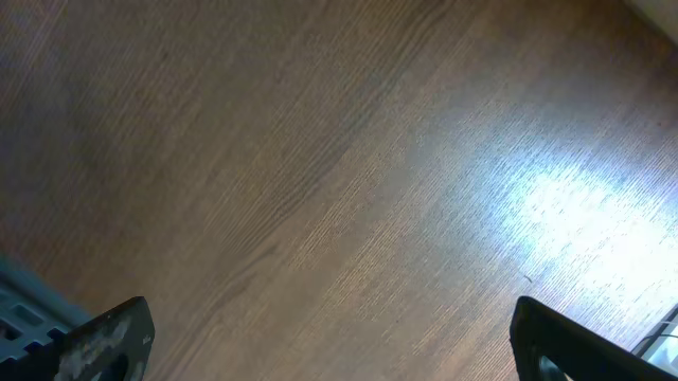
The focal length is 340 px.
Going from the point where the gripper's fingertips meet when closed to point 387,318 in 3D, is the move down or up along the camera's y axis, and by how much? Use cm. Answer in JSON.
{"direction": "down", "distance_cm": 9.9}

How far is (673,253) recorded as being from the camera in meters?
0.350

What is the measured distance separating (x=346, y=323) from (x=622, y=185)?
0.307m

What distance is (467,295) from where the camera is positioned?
35.4cm

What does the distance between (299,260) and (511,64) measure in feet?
0.897

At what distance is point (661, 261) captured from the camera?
351mm

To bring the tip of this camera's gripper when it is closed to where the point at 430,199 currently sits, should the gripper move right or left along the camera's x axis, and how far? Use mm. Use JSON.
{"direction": "right", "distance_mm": 92}

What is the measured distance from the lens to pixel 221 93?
31.3cm

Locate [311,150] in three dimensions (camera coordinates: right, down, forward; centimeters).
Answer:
(-2.2, -3.6, 32.4)

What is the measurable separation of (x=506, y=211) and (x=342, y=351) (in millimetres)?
222

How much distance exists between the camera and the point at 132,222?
0.332m

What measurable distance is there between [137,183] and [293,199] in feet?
0.492

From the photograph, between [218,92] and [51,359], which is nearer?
[51,359]

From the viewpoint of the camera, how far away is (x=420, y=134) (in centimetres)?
32.4

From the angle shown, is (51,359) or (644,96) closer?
(51,359)

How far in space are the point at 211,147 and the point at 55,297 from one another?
0.221 meters

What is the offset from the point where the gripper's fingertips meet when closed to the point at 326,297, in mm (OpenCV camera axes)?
(-9, 76, 255)

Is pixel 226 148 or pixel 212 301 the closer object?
pixel 226 148

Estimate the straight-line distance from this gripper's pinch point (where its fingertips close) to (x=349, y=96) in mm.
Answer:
252

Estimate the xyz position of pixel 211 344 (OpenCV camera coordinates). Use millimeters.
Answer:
(-130, 162, 356)

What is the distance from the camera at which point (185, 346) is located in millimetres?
356

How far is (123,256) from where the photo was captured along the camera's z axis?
33.8cm

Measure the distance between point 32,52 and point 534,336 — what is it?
0.418 m

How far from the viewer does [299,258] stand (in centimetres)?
34.2

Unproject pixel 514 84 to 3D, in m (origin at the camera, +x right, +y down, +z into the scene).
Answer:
(0.166, -0.098, 0.317)
